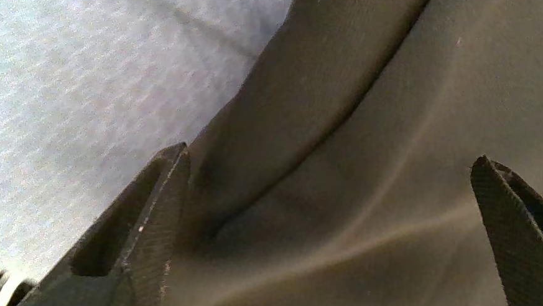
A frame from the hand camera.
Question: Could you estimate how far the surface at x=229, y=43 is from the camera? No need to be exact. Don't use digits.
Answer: Fifteen centimetres.

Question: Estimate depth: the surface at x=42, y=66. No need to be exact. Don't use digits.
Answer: Fourteen centimetres.

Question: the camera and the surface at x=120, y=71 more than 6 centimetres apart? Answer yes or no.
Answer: Yes.

